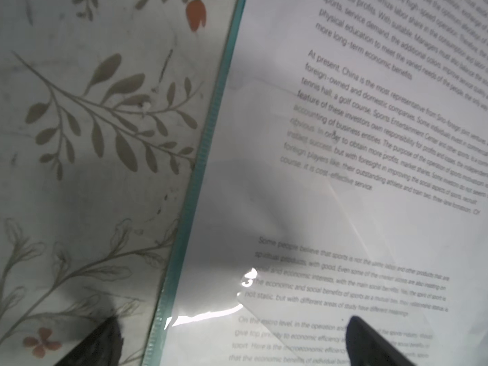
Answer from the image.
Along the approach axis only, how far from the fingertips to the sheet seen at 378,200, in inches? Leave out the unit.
1.9
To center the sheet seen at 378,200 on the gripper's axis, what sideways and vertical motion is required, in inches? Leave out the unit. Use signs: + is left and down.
[-3.1, -1.3]
